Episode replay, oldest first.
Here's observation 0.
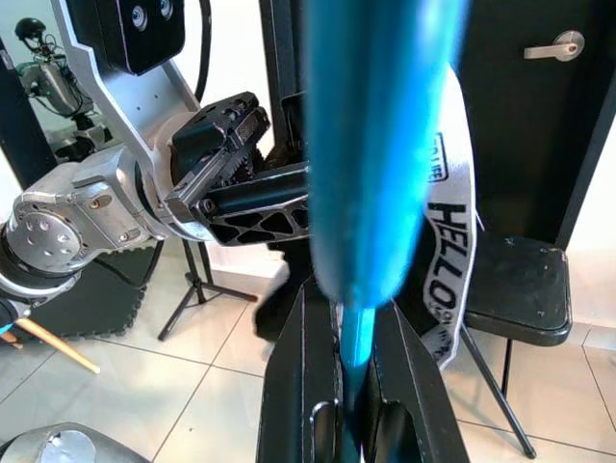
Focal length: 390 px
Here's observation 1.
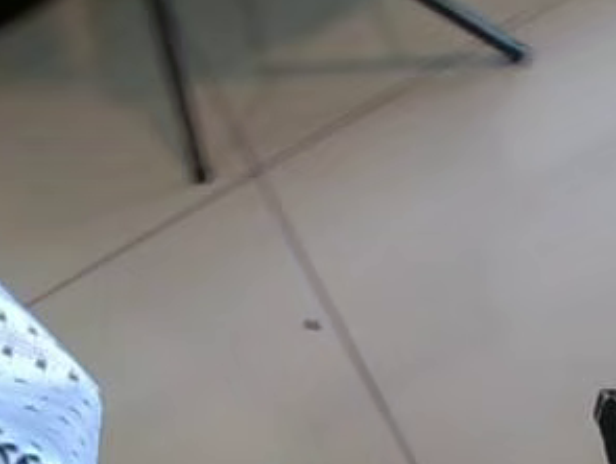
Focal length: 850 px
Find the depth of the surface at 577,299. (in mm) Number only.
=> 849
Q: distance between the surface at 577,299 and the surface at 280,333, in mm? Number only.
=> 309
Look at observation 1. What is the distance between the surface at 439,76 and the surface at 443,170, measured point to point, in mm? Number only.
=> 127
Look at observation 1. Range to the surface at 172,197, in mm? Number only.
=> 1034
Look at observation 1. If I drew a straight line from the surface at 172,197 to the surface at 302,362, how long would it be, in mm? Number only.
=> 280
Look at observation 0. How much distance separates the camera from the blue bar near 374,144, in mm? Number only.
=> 52
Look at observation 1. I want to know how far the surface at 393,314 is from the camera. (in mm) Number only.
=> 889
